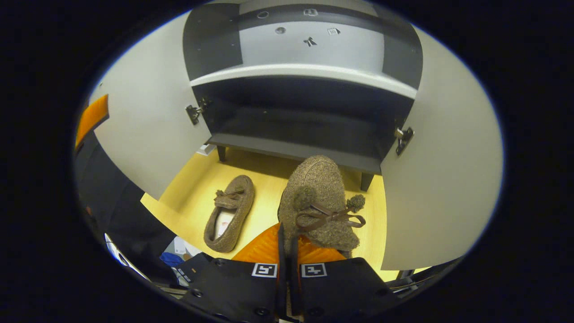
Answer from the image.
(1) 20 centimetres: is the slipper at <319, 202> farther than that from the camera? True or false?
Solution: False.
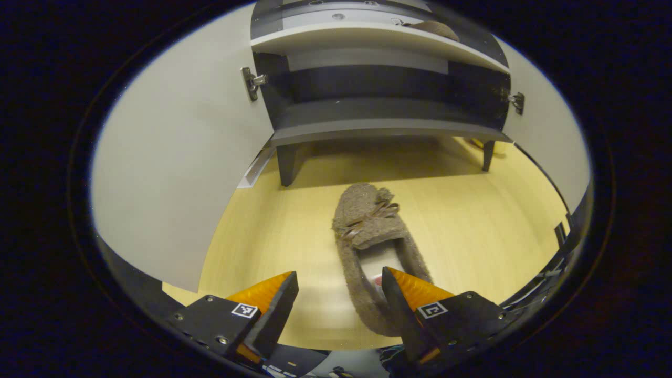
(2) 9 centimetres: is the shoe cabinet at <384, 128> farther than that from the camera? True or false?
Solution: True.
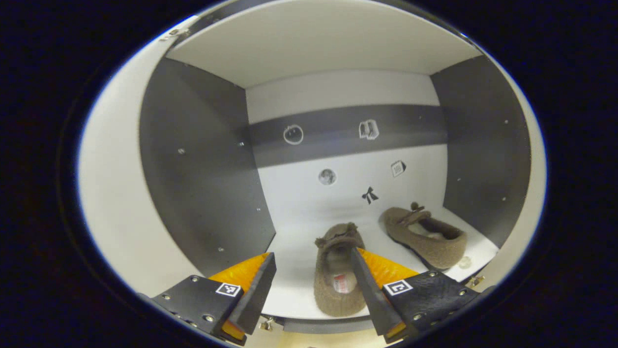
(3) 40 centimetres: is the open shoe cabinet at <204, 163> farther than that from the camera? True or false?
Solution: False.
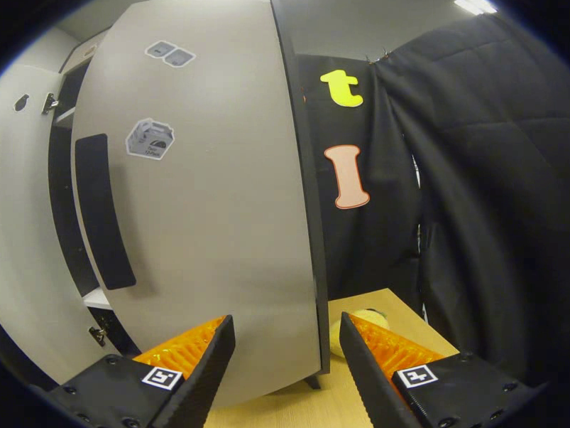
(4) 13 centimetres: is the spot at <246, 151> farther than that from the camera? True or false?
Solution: True.
